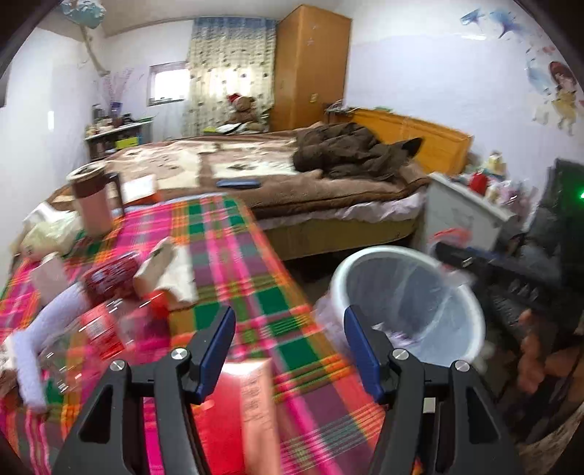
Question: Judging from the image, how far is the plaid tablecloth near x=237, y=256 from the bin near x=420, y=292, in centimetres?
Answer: ~32.6 cm.

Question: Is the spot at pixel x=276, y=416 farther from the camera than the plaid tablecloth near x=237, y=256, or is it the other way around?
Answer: The plaid tablecloth near x=237, y=256.

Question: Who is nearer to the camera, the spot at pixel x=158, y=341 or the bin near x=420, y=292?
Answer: The spot at pixel x=158, y=341.

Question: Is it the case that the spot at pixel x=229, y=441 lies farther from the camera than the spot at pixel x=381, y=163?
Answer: No.

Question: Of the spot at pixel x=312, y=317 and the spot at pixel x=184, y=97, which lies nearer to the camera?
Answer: The spot at pixel x=312, y=317.

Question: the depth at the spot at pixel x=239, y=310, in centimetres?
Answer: ~23.8 cm.

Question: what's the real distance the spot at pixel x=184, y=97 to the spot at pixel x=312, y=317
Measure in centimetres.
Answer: ~275.2 cm.

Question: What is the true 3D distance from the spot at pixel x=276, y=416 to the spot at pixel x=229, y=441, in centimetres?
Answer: ~4.5 cm.

